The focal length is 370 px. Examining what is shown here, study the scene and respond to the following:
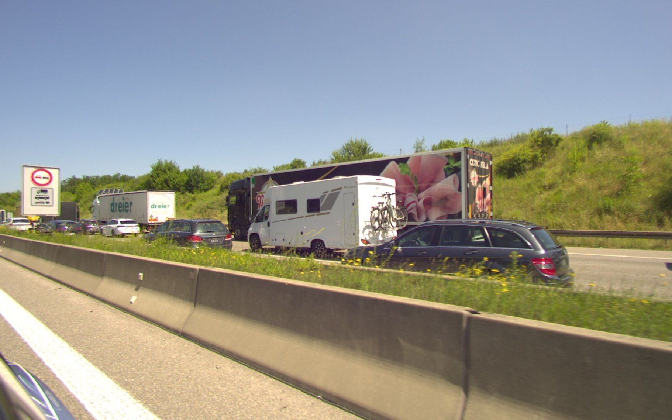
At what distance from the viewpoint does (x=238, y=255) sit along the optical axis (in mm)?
14883

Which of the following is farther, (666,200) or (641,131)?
(641,131)

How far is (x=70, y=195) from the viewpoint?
1589cm

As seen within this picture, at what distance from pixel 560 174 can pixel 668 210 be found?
23.6 feet

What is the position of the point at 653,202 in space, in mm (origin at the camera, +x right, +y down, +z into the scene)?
(15838, -374, 18445)

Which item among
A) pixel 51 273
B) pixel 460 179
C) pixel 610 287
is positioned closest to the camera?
pixel 610 287

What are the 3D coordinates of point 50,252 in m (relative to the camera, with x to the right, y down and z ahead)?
(-7.52, 1.08, 9.66)

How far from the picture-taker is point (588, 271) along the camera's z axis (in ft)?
10.6

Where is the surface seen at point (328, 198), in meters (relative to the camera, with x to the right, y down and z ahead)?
(-0.28, -0.41, 13.03)

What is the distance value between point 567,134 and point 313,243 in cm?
2683

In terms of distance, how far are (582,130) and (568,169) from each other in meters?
6.05

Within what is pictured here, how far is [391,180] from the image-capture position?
1330 cm

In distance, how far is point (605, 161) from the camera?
79.9 feet

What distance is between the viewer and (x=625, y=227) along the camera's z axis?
18156mm

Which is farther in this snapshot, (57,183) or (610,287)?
(57,183)

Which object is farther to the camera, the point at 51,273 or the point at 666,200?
the point at 666,200

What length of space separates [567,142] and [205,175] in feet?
169

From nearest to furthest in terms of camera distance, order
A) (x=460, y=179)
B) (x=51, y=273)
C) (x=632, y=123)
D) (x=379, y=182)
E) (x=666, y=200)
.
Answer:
(x=51, y=273) < (x=379, y=182) < (x=460, y=179) < (x=666, y=200) < (x=632, y=123)

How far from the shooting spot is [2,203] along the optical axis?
14.4 m

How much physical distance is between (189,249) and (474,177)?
1050 cm

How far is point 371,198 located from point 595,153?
22.2 m

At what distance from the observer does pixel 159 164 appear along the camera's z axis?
224ft

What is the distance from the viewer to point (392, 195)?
13141mm
